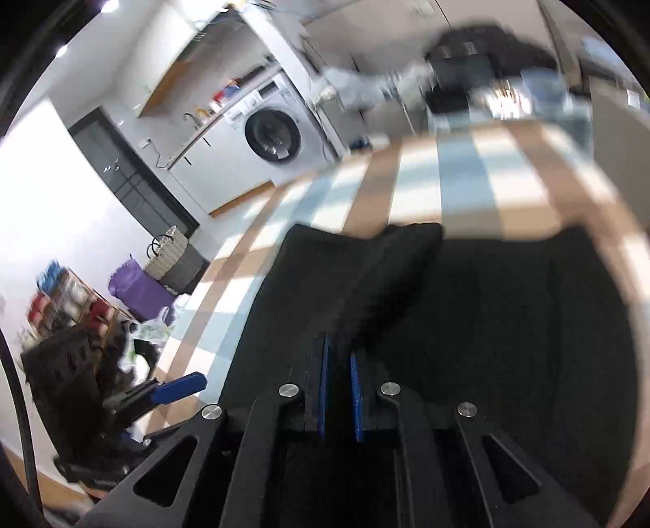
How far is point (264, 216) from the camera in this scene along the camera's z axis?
510mm

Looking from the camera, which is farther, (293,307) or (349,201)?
(349,201)

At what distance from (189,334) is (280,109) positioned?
1775 mm

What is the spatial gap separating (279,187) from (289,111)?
1.43 meters

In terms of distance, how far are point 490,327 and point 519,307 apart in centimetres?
2.9

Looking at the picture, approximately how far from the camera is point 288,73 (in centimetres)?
133.4

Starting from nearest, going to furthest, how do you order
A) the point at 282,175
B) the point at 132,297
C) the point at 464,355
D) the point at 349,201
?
1. the point at 464,355
2. the point at 349,201
3. the point at 132,297
4. the point at 282,175

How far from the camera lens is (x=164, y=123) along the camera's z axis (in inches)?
87.48

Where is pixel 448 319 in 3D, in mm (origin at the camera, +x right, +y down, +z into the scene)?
(86, 30, 172)

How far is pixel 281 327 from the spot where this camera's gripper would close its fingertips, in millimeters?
131

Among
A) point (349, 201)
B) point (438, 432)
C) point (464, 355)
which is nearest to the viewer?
point (438, 432)

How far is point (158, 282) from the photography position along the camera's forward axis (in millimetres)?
1455

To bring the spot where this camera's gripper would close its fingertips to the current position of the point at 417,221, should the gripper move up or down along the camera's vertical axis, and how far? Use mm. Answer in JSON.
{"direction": "up", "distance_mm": 105}

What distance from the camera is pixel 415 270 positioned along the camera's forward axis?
0.659 ft

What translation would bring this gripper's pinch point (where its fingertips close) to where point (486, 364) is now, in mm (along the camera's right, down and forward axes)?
(102, 22, 10)

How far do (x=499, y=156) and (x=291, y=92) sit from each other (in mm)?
1751

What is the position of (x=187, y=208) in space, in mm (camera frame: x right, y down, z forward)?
(-1950, -931, 2759)

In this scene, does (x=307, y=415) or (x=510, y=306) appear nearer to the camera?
(x=307, y=415)

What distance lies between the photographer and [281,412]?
0.215 ft

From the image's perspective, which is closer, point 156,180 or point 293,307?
point 293,307

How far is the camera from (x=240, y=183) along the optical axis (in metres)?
2.37

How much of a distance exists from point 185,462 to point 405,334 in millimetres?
164

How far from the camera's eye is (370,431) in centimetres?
6.2

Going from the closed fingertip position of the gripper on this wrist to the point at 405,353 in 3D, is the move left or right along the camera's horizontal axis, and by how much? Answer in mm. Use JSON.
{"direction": "right", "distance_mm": 50}

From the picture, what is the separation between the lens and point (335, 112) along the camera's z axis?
130.0cm

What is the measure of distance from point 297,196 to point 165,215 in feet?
9.77

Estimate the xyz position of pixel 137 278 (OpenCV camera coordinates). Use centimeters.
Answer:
(-132.8, -0.8, 127.7)
